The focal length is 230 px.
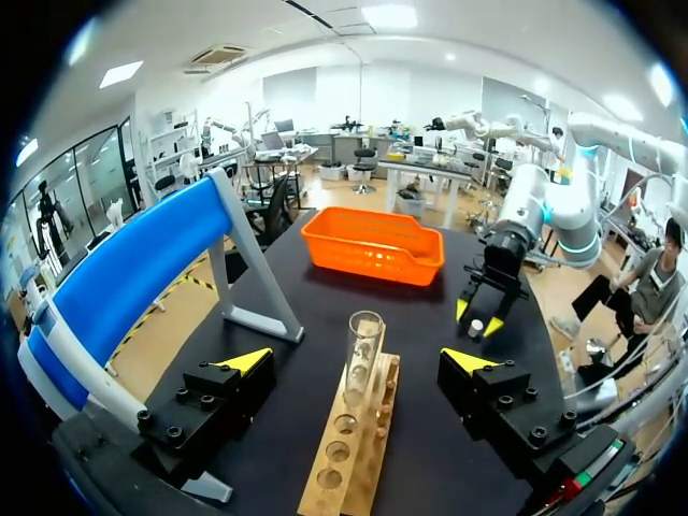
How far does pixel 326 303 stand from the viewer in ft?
1.39

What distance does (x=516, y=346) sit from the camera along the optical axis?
1.087ft

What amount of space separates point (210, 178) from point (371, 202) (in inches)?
107.66

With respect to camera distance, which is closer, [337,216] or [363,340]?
[363,340]

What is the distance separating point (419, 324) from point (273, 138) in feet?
7.23

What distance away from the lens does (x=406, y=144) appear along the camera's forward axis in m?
2.21

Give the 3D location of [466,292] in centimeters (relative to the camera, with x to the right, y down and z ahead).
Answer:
(20.2, 4.3, 38.0)

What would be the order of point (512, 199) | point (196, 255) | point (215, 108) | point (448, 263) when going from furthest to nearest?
point (215, 108), point (448, 263), point (512, 199), point (196, 255)

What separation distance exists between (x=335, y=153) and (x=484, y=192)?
2873 millimetres

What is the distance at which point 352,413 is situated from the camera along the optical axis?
19.1 centimetres

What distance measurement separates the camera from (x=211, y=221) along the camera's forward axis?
20.4cm

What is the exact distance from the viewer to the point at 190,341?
329 mm

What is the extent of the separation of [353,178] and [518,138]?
8.938ft

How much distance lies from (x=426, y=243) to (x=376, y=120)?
4925 millimetres

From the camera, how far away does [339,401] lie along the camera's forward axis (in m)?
0.20

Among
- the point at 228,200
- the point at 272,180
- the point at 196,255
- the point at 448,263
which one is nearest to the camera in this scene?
the point at 196,255

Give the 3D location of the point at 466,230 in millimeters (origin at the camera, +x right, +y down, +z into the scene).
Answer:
(1253, -438, 2340)

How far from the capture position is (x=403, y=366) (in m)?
0.32

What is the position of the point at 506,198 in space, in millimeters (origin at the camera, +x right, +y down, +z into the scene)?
(311, -146, 377)

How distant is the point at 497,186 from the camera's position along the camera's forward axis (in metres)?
3.69

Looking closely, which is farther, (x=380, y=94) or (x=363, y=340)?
(x=380, y=94)

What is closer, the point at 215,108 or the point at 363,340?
the point at 363,340

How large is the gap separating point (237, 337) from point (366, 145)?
4134 millimetres
